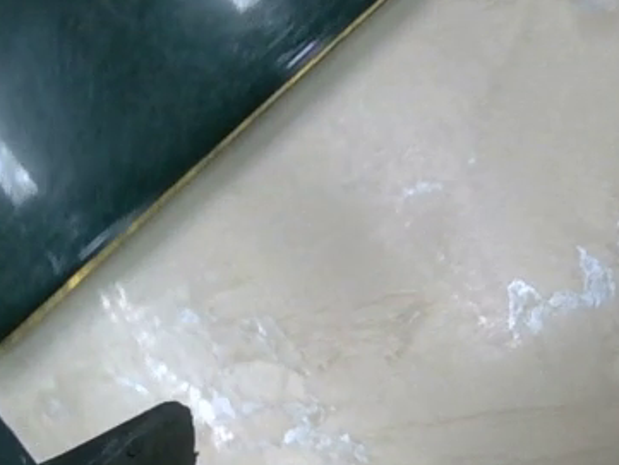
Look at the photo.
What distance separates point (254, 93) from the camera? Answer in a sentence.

The camera is 36.7 centimetres from point (254, 93).

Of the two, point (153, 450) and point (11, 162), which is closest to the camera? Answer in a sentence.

Point (153, 450) is closer to the camera.

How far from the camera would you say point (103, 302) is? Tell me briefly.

37.8 centimetres.

